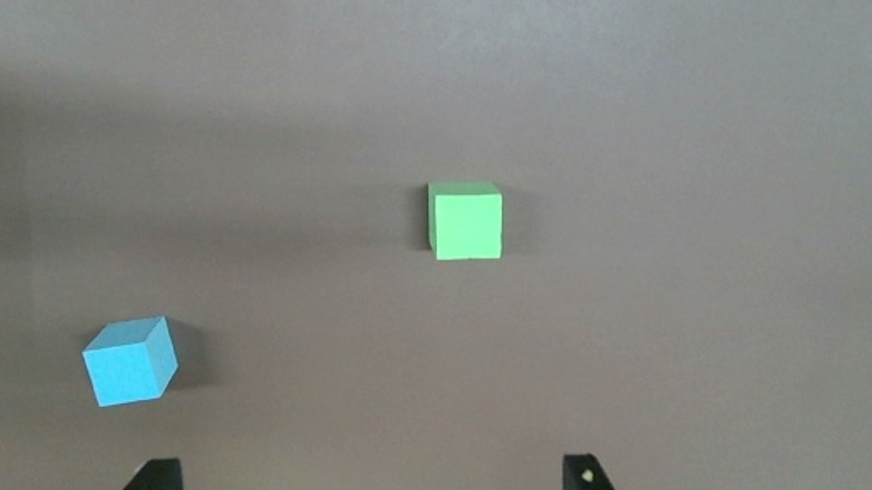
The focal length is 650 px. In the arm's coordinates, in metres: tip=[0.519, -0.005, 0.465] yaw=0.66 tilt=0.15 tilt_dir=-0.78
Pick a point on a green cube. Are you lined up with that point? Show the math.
Green cube: pixel (464, 209)
Where the gripper would land: (390, 161)
Error right in the image ≈ 0.064 m
Error up in the image ≈ -0.033 m
Image right, in the arm's axes = (cos(yaw), sin(yaw)) = (cos(0.66), sin(0.66)) = (0.790, 0.613)
Image up, in the arm's axes = (-sin(yaw), cos(yaw)) = (-0.613, 0.790)
Move = error right · image right + error up · image up = 0.064 · (0.790, 0.613) + (-0.033) · (-0.613, 0.790) = (0.071, 0.013) m
New position = tip + move = (0.519, -0.005) + (0.071, 0.013) = (0.590, 0.008) m
Length of the move = √(0.071² + 0.013²) = 0.072 m
Lined up (within 0.02 m)? 0.072 ≥ 0.02, so no
